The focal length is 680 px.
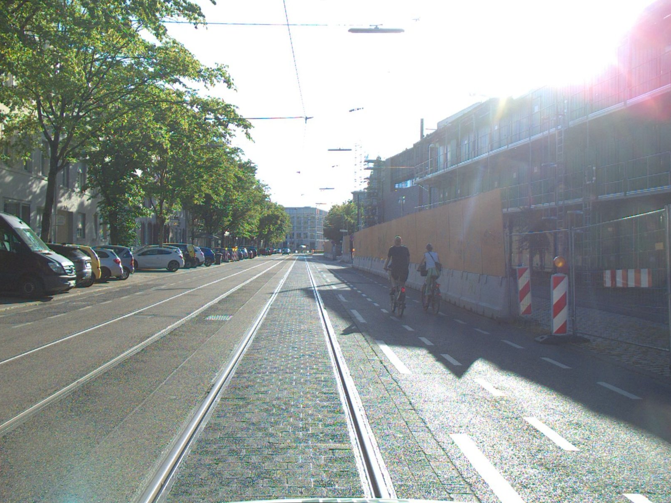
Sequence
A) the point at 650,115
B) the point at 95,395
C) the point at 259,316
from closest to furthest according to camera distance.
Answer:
1. the point at 95,395
2. the point at 259,316
3. the point at 650,115

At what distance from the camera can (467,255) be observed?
19813mm

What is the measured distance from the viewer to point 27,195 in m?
35.2

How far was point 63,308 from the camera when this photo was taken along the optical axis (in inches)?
688

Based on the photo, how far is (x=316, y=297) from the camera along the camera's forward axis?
20704mm

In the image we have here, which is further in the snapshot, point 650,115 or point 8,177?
point 8,177

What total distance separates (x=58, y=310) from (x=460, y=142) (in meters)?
27.8

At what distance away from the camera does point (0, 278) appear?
2044cm

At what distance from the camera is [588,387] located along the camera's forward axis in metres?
7.93

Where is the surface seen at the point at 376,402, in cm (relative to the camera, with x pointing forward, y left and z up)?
(683, -41, -145)

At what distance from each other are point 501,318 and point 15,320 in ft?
35.5

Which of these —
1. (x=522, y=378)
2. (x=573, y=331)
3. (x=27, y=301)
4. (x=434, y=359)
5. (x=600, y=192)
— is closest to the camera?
(x=522, y=378)

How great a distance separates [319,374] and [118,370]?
97.7 inches

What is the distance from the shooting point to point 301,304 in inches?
711

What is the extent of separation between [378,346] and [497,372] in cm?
246

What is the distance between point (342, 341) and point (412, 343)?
3.81 feet

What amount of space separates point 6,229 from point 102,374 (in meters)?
16.3

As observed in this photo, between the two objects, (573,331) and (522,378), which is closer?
(522,378)

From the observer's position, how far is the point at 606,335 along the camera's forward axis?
499 inches

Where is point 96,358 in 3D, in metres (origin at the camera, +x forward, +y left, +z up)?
(9.12, 3.24, -1.38)

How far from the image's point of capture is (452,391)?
24.7 ft

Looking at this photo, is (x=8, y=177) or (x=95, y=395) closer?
(x=95, y=395)

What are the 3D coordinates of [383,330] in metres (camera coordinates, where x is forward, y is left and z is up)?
(13.02, -0.92, -1.44)
